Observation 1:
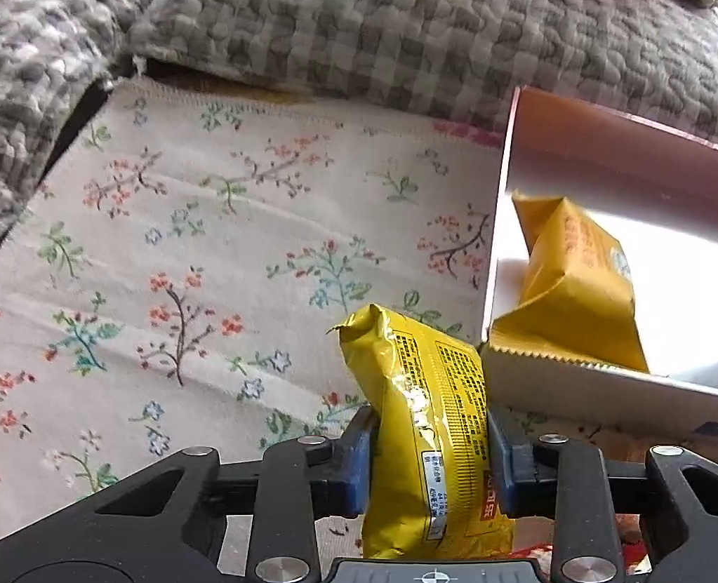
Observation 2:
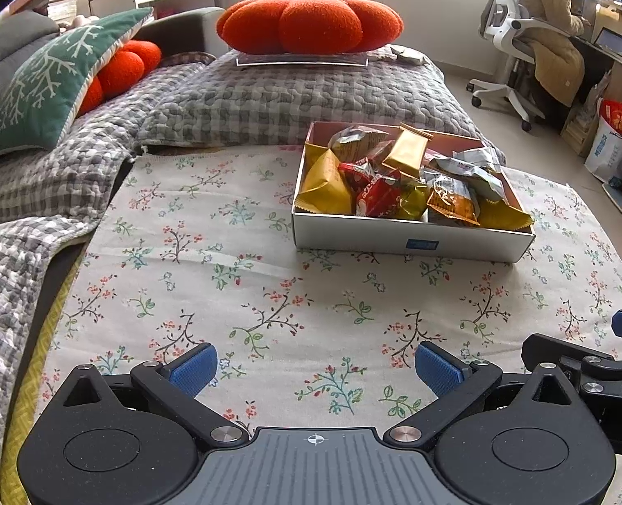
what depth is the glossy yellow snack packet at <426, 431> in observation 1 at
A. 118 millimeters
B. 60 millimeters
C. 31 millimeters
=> A
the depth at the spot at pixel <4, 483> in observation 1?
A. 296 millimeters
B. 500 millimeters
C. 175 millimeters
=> C
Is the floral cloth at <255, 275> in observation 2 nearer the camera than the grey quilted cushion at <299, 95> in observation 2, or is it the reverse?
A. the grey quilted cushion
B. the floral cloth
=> B
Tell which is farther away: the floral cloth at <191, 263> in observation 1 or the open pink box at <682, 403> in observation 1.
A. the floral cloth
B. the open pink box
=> A
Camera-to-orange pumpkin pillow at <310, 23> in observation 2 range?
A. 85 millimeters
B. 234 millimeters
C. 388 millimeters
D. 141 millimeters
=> C
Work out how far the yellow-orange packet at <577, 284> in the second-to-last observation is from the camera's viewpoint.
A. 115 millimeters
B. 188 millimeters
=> B
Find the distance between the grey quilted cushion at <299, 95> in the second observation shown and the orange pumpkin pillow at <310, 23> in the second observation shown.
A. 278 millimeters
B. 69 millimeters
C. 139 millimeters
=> C
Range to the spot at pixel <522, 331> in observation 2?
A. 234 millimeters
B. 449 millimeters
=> A
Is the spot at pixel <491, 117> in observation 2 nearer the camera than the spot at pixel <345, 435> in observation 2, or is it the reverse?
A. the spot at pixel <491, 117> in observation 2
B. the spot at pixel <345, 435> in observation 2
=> B
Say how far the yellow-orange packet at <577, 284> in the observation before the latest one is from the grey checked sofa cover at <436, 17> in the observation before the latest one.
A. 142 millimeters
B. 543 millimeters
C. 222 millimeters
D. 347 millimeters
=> C
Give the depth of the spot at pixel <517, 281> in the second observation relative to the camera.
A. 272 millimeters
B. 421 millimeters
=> A
